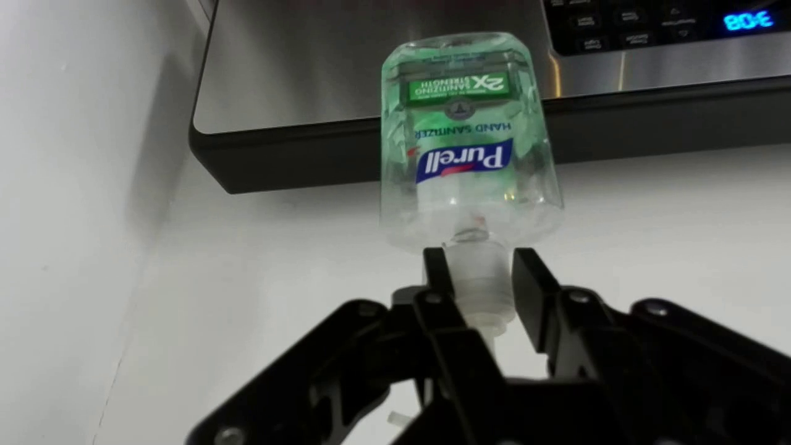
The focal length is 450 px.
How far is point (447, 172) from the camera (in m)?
0.173
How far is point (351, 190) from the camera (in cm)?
40.7
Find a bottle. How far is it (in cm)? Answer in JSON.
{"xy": [466, 136], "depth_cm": 17.8}
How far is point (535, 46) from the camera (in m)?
0.302
